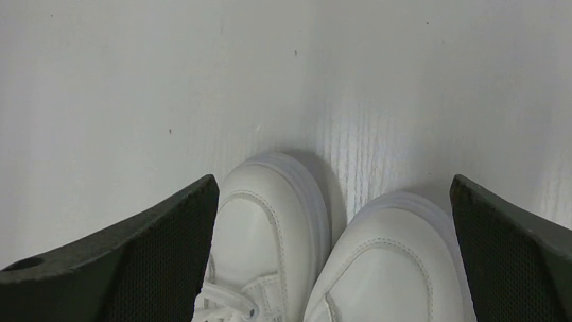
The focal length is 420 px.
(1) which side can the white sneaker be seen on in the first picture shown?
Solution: right
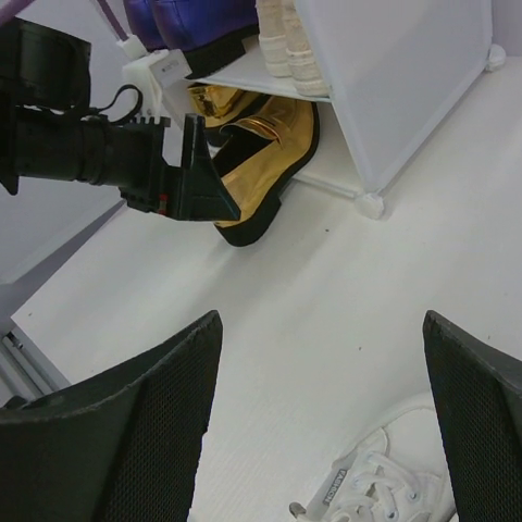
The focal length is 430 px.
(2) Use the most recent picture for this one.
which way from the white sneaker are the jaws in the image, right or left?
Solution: left
